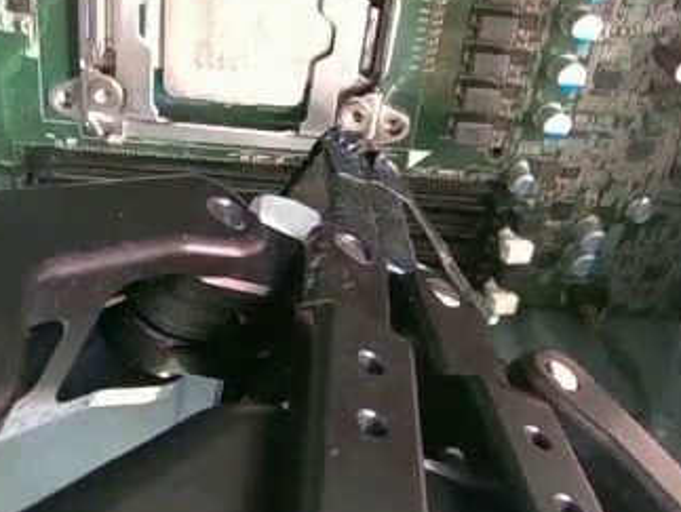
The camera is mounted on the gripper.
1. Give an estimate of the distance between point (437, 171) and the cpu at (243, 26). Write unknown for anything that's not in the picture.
approx. 7.5cm
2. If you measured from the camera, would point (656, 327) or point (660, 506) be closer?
point (660, 506)
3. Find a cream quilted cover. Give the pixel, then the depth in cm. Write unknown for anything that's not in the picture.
unknown
